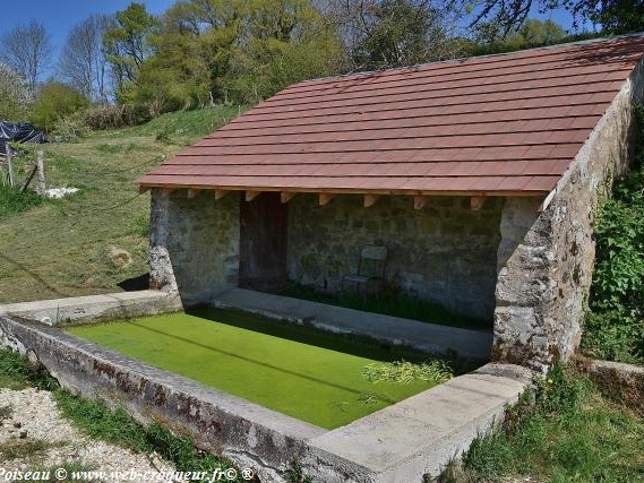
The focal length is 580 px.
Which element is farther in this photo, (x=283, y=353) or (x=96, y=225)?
(x=96, y=225)

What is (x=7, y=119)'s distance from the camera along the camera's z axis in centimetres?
2905

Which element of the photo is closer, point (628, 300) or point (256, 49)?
point (628, 300)

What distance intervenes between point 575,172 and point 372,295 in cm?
347

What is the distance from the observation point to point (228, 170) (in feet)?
24.9

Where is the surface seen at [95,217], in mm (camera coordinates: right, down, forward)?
(-4733, -497, 12214)

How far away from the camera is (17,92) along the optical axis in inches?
1395

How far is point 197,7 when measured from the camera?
3592cm

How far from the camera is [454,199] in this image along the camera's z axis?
703 centimetres

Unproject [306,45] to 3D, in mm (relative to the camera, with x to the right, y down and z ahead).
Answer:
(-537, -6672, 19778)

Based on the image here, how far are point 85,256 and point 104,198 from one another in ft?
12.7

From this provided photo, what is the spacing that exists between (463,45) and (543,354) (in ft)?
41.2

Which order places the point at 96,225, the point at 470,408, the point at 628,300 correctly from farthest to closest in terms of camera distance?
the point at 96,225, the point at 628,300, the point at 470,408

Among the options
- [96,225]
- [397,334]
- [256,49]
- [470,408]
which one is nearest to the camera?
[470,408]

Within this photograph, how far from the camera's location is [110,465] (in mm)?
4155

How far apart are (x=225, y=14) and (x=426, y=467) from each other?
35.1 metres

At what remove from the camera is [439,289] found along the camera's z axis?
7.25 m

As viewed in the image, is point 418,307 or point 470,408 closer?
point 470,408

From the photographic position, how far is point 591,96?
18.2 ft

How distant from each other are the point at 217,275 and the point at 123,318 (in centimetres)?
158

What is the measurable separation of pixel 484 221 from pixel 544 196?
7.88ft

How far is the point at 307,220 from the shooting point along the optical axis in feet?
29.2

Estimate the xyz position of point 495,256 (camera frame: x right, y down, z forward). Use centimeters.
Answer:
(203, 17, 675)
